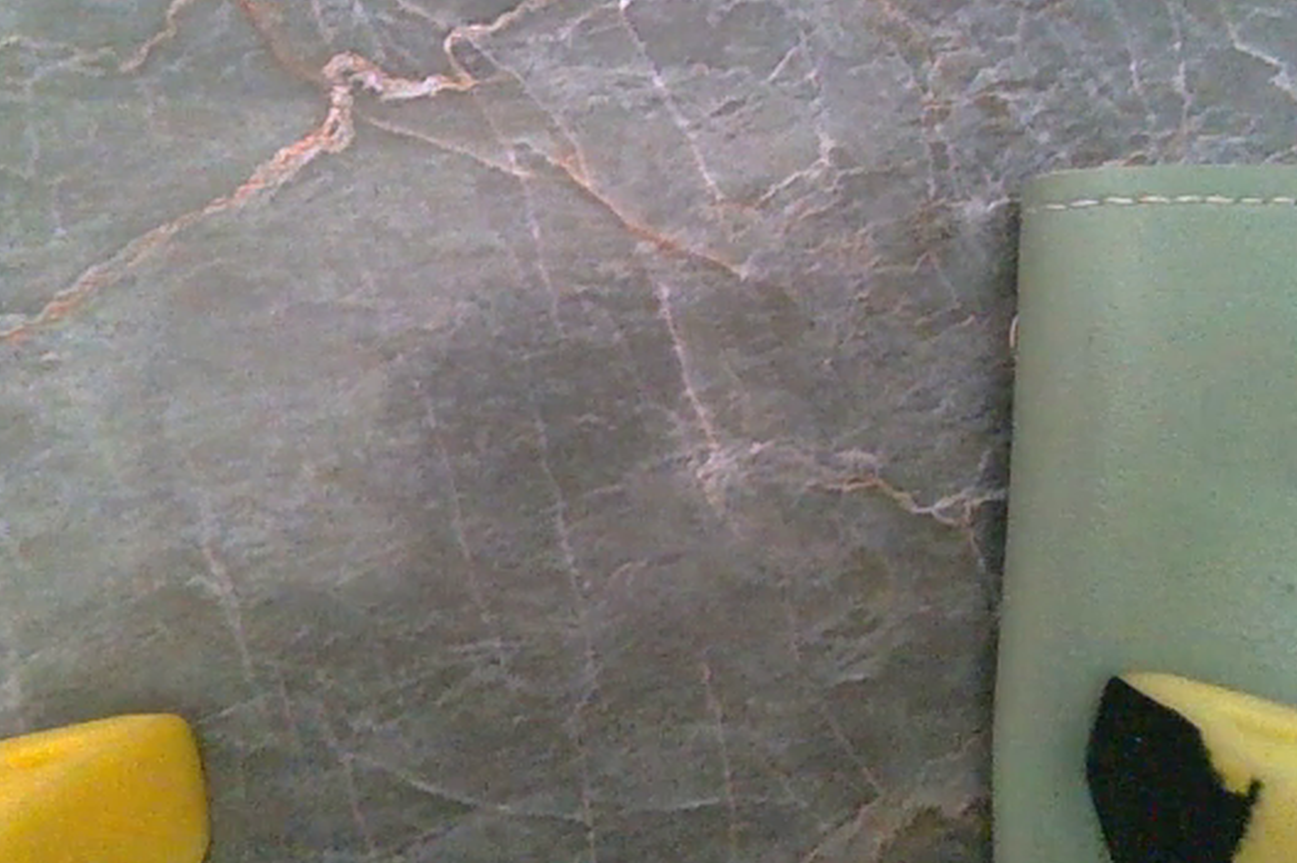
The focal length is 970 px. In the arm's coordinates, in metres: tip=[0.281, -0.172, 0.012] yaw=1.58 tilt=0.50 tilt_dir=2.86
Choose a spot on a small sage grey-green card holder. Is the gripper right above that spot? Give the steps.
Small sage grey-green card holder: at (1217, 481)
Spot straight below the gripper: (631, 714)
Gap right in the image ≈ 0.053 m
Gap up in the image ≈ 0.025 m
Image right, in the arm's axes = (cos(yaw), sin(yaw)) = (cos(1.58), sin(1.58)) = (-0.009, 1.000)
Image up, in the arm's axes = (-sin(yaw), cos(yaw)) = (-1.000, -0.009)
Move = gap right × image right + gap up × image up = 0.053 × (-0.009, 1.000) + 0.025 × (-1.000, -0.009) = (-0.025, 0.053) m
New position = tip + move = (0.281, -0.172) + (-0.025, 0.053) = (0.256, -0.119) m
Length of the move = √((-0.025)² + 0.053²) = 0.059 m
Lined up (within 0.02 m)? 0.059 ≥ 0.02, so no
